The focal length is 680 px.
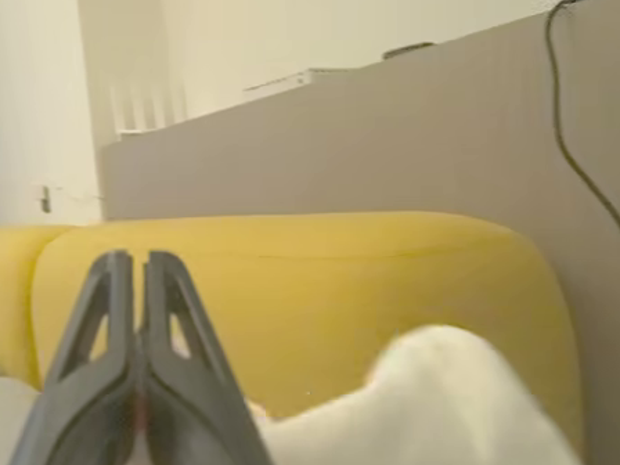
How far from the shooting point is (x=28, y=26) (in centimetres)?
208.1

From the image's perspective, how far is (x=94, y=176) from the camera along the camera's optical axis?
1.816 m

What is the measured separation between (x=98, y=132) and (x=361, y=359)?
52.16 inches

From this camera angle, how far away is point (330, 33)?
1434mm

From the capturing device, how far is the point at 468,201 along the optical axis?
928 millimetres

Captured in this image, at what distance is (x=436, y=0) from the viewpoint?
1.236 metres

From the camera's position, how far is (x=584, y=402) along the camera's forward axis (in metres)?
0.831

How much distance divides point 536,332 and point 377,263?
0.162m

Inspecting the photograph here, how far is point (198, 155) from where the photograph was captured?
4.612 ft

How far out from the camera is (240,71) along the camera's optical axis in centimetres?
167.7

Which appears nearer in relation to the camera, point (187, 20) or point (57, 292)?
point (57, 292)

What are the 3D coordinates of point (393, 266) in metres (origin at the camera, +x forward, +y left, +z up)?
(0.684, -0.074, -0.031)

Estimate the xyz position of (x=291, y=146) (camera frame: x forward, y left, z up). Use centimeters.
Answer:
(118.2, 3.3, 14.7)

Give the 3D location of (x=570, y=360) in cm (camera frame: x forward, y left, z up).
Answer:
(77.4, -25.0, -12.5)

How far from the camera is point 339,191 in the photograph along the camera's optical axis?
1.106 m

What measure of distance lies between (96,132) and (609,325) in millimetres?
1362

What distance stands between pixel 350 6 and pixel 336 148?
424 millimetres

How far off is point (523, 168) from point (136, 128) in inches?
48.46

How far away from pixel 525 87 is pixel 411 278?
1.029 feet
